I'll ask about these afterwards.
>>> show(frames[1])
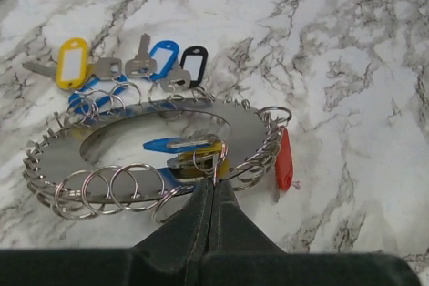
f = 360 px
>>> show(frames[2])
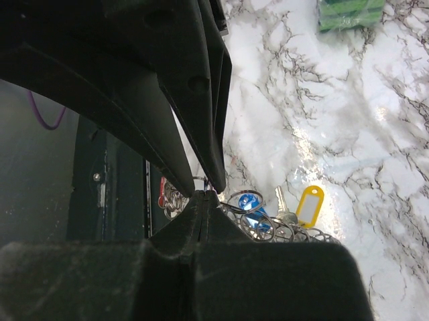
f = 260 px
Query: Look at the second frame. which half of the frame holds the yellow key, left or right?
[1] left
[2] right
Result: [2] right
